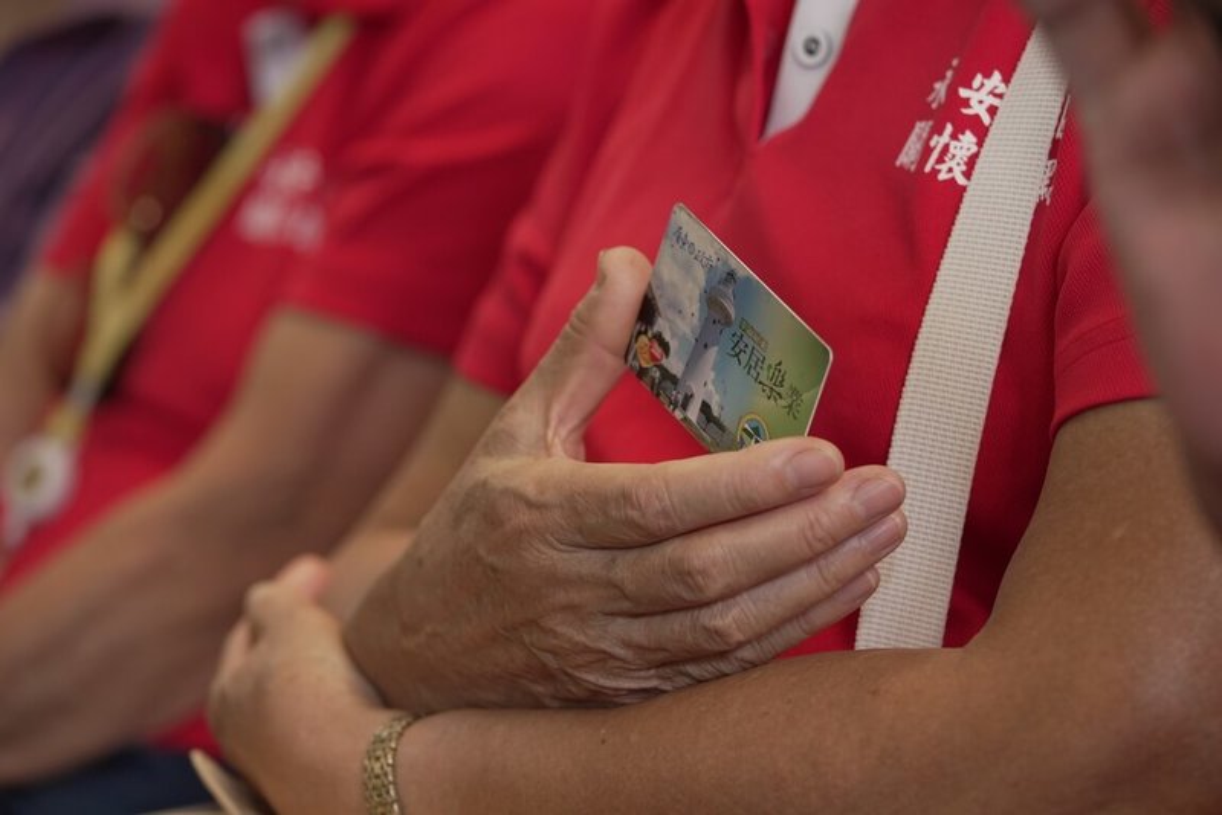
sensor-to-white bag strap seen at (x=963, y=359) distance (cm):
75
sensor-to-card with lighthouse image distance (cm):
76
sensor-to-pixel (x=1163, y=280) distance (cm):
57
